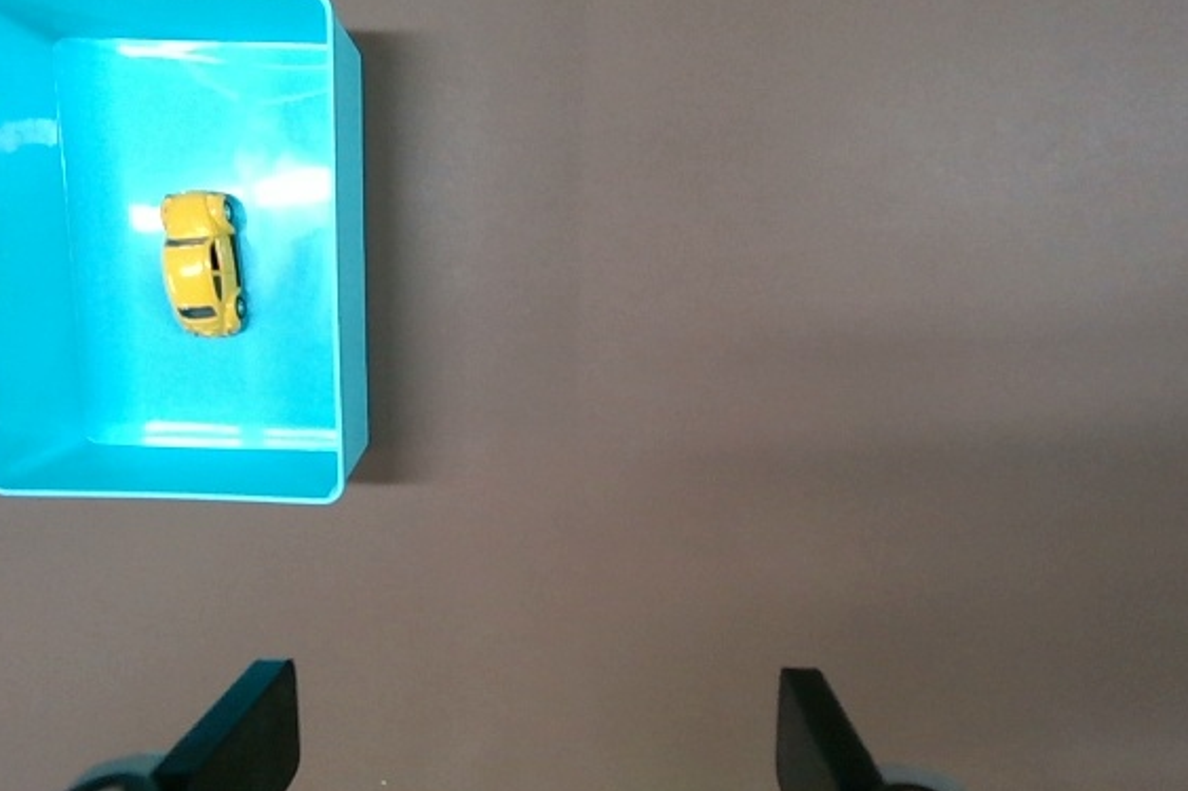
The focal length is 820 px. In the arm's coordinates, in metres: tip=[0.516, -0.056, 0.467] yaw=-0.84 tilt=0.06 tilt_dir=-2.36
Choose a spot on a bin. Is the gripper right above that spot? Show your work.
Bin: pixel (349, 271)
Going straight down, the gripper lands at: (576, 397)
Gap right in the image ≈ -0.151 m
Gap up in the image ≈ 0.098 m
Image right, in the arm's axes = (cos(yaw), sin(yaw)) = (cos(-0.84), sin(-0.84)) = (0.667, -0.745)
Image up, in the arm's axes = (-sin(yaw), cos(yaw)) = (0.745, 0.667)
Move = gap right × image right + gap up × image up = -0.151 × (0.667, -0.745) + 0.098 × (0.745, 0.667) = (-0.028, 0.178) m
Target = tip + move = (0.516, -0.056) + (-0.028, 0.178) = (0.488, 0.122) m
Distance to move = √((-0.028)² + 0.178²) = 0.180 m
Lined up (within 0.02 m)? 0.180 ≥ 0.02, so no
